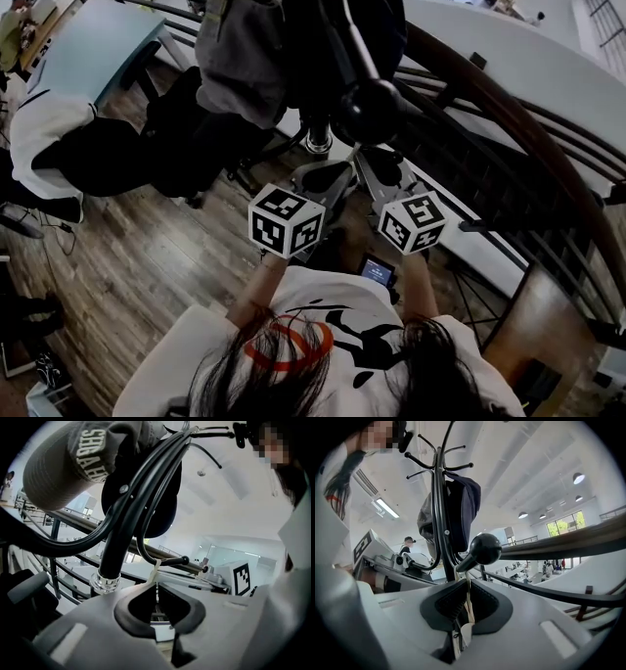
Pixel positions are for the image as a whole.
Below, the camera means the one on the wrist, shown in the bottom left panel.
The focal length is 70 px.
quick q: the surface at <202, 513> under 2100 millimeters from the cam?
No.

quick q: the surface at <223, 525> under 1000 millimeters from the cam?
No.

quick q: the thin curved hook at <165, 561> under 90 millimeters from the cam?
No.

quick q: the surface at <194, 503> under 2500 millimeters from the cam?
No.

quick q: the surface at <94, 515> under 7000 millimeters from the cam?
Yes.

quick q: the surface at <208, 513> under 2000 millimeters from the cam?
No.

